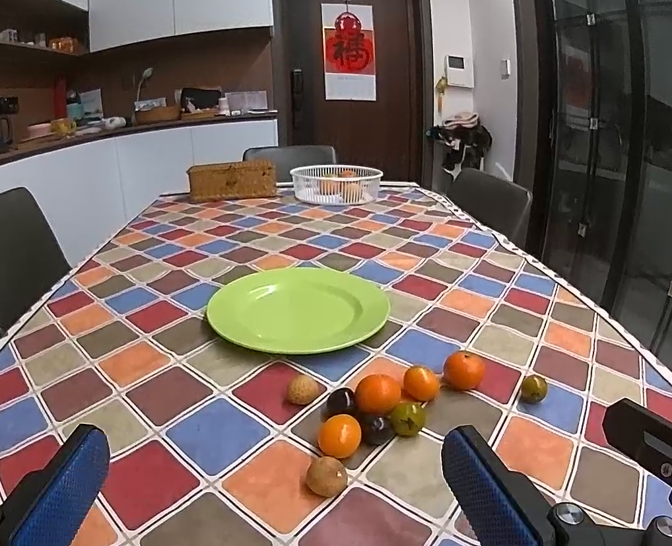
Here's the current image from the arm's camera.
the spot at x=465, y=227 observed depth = 90 cm
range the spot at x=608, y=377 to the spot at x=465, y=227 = 56 cm
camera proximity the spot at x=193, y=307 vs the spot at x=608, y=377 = the spot at x=608, y=377
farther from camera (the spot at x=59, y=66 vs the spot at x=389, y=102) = the spot at x=389, y=102
